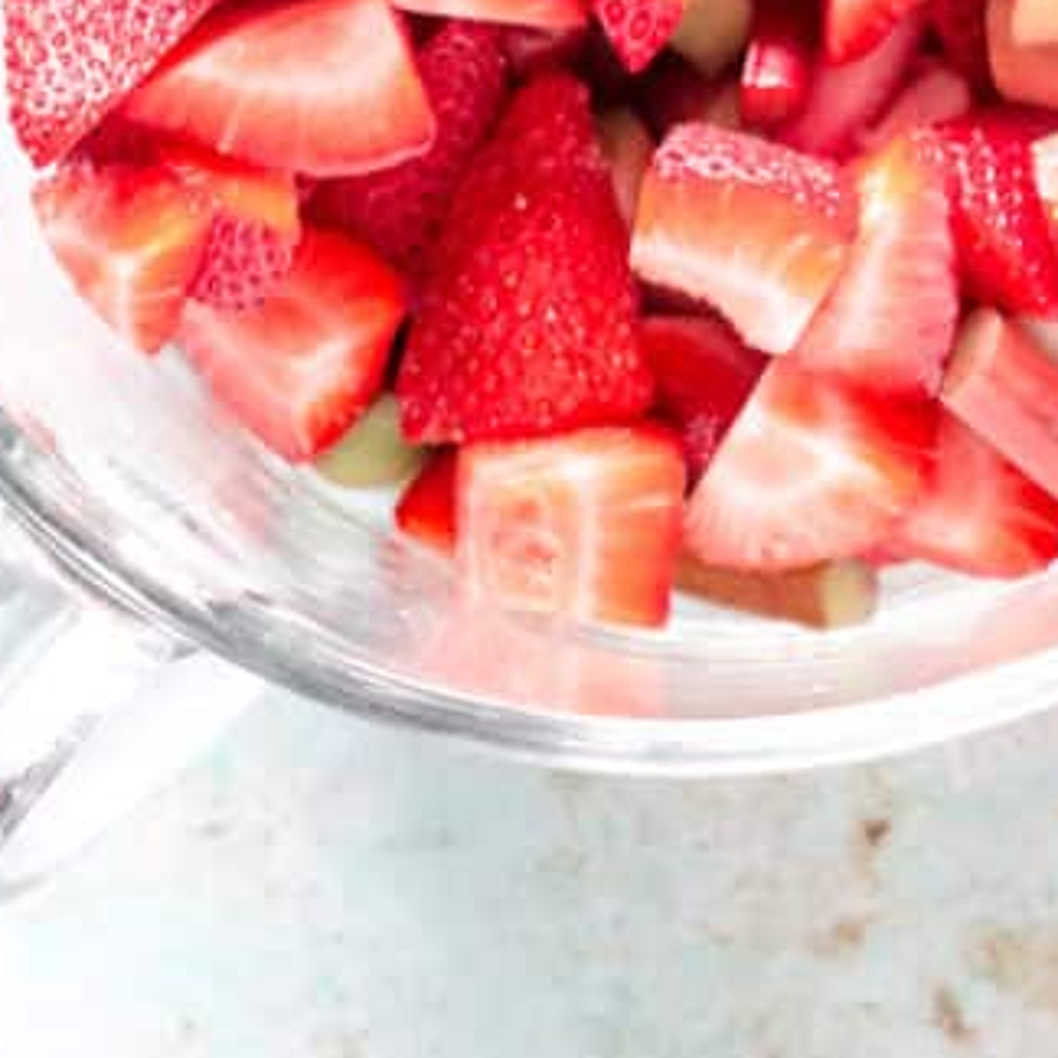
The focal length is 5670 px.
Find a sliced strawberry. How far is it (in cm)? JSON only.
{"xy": [530, 285], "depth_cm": 63.9}
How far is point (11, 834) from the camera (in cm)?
67.1
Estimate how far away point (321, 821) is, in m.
0.745
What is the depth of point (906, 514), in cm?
65.5
